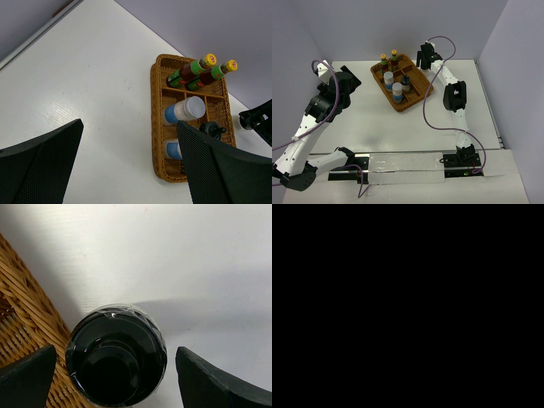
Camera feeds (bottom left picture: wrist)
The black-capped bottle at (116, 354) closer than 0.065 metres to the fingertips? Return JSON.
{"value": true}
